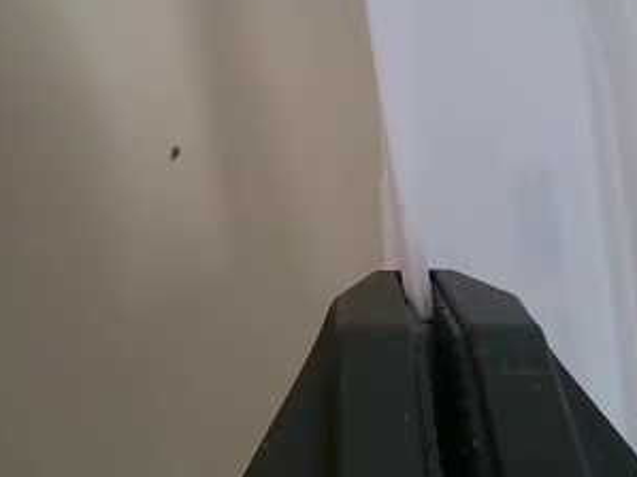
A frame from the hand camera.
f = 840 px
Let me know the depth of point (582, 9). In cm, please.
16.2 cm
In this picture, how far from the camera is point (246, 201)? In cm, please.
14.4 cm
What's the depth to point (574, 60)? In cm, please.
16.1 cm
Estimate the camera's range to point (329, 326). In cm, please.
8.1 cm
